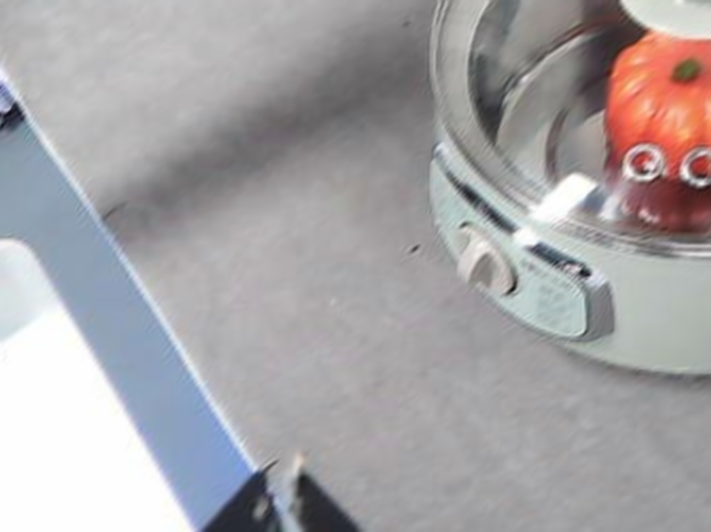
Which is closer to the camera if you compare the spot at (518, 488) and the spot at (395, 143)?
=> the spot at (518, 488)
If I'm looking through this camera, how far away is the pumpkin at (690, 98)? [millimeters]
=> roughly 472 mm
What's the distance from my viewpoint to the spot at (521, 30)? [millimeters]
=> roughly 532 mm
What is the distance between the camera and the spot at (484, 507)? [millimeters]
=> roughly 496 mm
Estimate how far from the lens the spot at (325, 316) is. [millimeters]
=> roughly 569 mm
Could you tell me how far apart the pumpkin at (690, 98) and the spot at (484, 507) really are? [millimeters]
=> roughly 224 mm
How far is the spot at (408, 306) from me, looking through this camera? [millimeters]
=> roughly 563 mm
